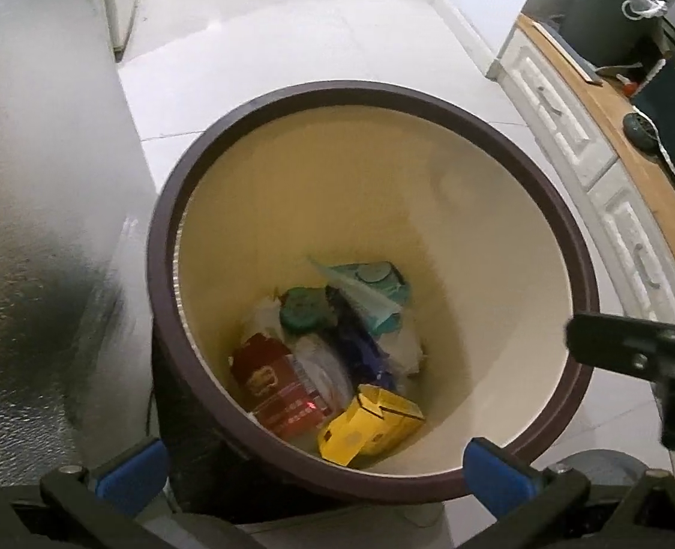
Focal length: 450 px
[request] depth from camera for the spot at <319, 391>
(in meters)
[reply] ~0.354 meters.
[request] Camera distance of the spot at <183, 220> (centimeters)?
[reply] ~21.9 centimeters.
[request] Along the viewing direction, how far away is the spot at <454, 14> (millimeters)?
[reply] ~1301 millimeters.
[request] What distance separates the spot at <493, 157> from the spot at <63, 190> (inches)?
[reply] ~11.1 inches.
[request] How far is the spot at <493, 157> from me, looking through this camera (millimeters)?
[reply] ~282 millimeters.
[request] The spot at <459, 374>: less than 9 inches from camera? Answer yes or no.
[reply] No.
